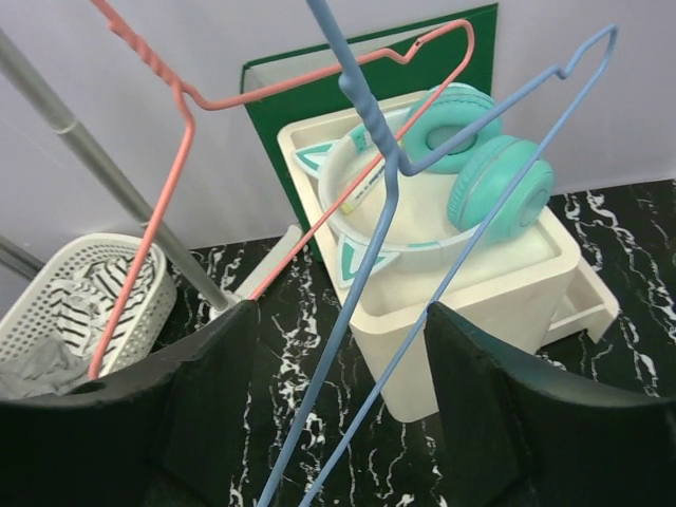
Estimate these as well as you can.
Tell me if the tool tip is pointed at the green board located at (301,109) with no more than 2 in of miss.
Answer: no
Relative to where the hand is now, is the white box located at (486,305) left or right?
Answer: right
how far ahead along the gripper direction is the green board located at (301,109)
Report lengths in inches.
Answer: 13.1
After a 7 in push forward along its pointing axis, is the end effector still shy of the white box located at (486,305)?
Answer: no
